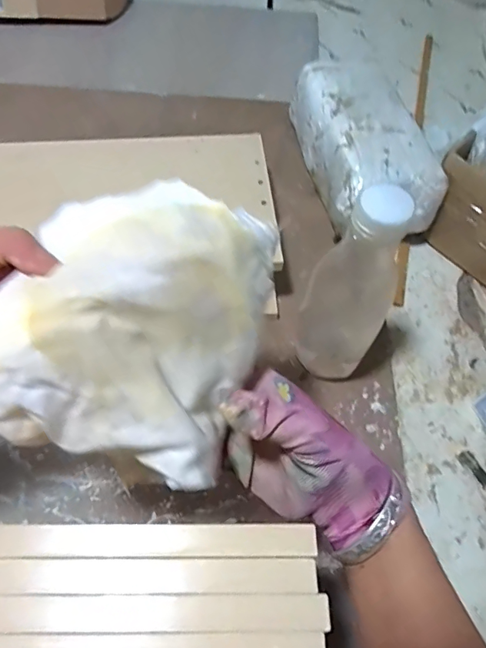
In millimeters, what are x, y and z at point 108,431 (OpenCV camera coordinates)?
(-66, 53, 228)

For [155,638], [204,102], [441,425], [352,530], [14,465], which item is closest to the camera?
[155,638]

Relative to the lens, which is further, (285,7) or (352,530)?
(285,7)

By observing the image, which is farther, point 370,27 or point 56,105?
point 370,27

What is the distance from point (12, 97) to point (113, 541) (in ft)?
2.379

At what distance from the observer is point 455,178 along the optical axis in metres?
0.537

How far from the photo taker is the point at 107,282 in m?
0.217

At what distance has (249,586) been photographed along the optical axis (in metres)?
0.224

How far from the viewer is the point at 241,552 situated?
22.9 cm

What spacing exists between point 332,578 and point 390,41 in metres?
0.888

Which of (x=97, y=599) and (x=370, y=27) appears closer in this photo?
(x=97, y=599)

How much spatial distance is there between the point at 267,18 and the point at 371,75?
1.251ft

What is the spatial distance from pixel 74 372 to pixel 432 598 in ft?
0.717

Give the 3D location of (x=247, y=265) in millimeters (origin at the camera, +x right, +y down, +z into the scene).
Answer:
(2, -31, 244)

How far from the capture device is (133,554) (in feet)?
0.745

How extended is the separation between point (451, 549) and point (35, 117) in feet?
2.551

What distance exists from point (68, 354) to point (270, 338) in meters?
0.330

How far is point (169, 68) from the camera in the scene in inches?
32.61

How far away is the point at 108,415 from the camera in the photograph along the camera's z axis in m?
0.226

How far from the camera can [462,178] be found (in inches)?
21.00

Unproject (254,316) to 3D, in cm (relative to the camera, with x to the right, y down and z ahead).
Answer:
(0.6, -0.4, 25.3)

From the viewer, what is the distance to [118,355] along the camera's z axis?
8.47 inches

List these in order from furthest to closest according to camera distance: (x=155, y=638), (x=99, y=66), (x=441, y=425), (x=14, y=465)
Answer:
(x=99, y=66)
(x=441, y=425)
(x=14, y=465)
(x=155, y=638)
